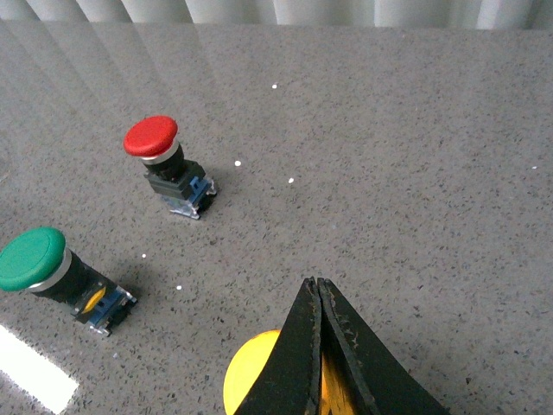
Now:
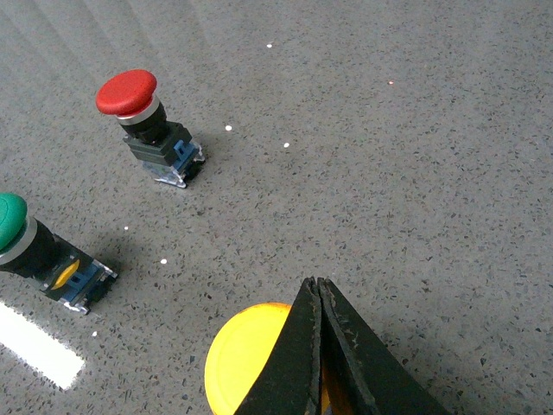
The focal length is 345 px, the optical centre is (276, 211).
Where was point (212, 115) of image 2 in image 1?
[222, 150]
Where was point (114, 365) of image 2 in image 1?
[134, 384]
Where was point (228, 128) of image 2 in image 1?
[237, 163]
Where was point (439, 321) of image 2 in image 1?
[429, 344]
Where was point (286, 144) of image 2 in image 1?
[291, 180]
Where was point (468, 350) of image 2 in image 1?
[455, 370]
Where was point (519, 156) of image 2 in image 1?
[500, 194]
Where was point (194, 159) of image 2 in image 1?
[207, 192]
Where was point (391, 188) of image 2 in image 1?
[386, 221]
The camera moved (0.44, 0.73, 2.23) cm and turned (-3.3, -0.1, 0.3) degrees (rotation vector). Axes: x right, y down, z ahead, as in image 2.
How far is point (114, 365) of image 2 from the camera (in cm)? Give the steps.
Same point in image 1: (134, 384)
Lens distortion: small
Without the rotation = (134, 384) rotated by (3.3, 0.1, -0.3) degrees = (139, 360)
Shift in x = 139 - 114 = 25 px
Pixels from centre = 139 - 276 = -137 px
Depth = (focal length * move right - pixels from centre * move ahead) / shift = (345 * 0.44 - (-137) * 2.23) / 25 = (151.8 - (-305.51)) / 25 = 457.31 / 25 = 18.3 cm
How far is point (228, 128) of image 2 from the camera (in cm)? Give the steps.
Same point in image 1: (237, 163)
Lens distortion: small
Without the rotation = (237, 163) rotated by (3.3, 0.1, -0.3) degrees = (237, 143)
Shift in y = 143 - 128 = 15 px
Pixels from centre = 143 - 211 = -68 px
Depth = (focal length * move down - pixels from centre * move ahead) / shift = (345 * 0.73 - (-68) * 2.23) / 15 = (251.85 - (-151.64)) / 15 = 403.49 / 15 = 26.9 cm
